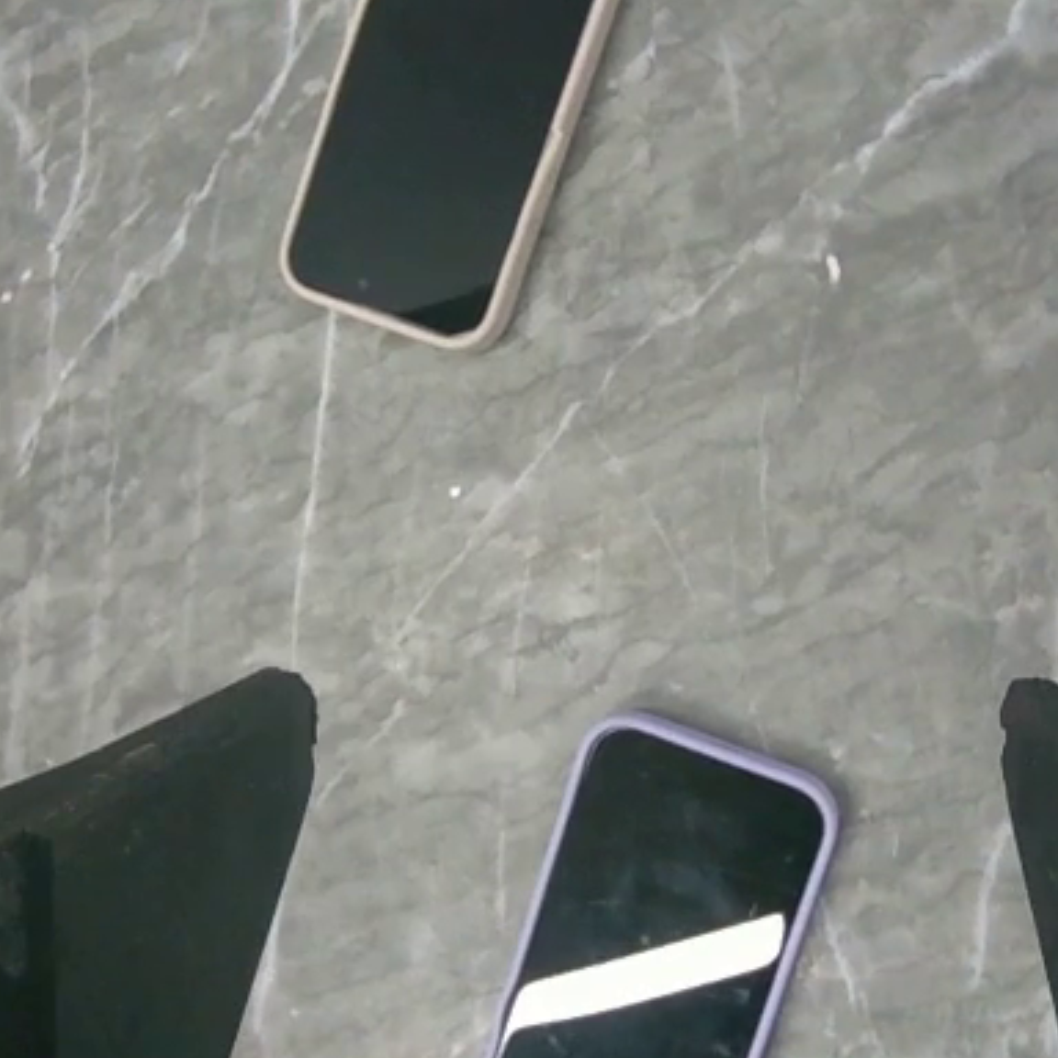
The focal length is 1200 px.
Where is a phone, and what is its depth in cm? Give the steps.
Pixel: (692, 838)
Edge pixels: (522, 940), (770, 1023)
Apparent span = sqrt((770 - 522)^2 + (1023 - 940)^2) = 262 px
True span ≈ 7.5 cm
Distance = focal length * true span / apparent span = 1200 * 7.5 / 262 = 34.4 cm
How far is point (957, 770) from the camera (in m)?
0.328
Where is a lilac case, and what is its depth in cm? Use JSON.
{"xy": [748, 761], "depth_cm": 33.0}
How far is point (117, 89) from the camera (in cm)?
39.1
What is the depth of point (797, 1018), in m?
0.339
